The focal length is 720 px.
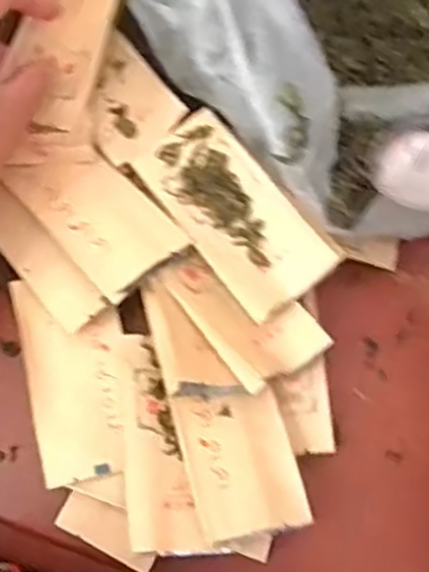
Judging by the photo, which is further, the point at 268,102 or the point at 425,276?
the point at 425,276

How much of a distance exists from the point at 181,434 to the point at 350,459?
0.094 m

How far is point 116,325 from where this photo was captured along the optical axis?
378 millimetres

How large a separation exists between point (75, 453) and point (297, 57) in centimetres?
21.9

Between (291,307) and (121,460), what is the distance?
0.370 feet

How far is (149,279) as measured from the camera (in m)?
0.362

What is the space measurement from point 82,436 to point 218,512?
7.7 cm

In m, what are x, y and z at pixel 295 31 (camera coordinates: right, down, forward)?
(0.037, -0.119, 0.344)

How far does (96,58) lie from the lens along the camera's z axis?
40.0 cm

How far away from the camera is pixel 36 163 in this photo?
1.254ft

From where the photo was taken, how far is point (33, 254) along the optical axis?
1.248 ft

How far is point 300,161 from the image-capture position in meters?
0.353

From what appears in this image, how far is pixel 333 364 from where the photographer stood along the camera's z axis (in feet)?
1.299

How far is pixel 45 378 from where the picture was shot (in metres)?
0.361

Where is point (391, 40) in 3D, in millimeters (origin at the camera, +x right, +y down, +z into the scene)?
(104, -145, 438)

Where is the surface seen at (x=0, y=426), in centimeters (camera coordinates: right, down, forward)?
(-11.5, 7.6, 37.8)

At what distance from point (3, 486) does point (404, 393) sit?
0.718 feet

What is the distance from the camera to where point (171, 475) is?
344 millimetres

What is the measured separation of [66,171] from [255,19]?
0.411ft
